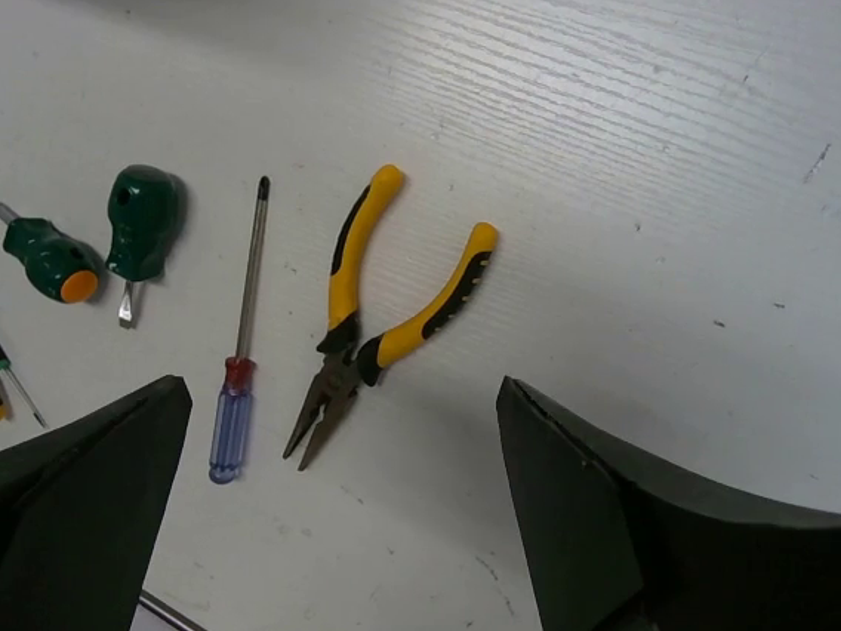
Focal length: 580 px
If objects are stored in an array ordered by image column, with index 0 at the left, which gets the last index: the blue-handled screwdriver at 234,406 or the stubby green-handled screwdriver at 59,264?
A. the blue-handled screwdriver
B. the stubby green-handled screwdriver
A. the blue-handled screwdriver
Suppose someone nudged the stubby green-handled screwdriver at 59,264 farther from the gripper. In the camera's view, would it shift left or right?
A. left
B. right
A. left
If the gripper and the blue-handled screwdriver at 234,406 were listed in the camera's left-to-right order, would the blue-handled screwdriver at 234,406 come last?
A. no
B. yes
A. no
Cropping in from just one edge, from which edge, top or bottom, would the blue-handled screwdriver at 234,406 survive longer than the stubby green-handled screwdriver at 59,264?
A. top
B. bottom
A. top
